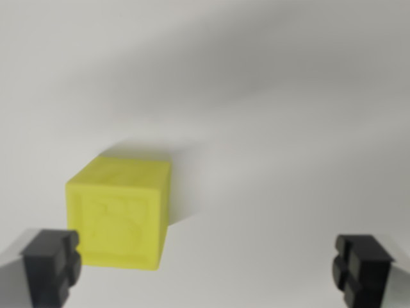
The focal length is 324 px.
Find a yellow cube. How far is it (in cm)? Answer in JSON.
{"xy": [121, 215], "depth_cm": 19.2}
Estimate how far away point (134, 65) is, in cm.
21.5
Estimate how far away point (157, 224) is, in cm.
19.2
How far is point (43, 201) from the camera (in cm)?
24.4
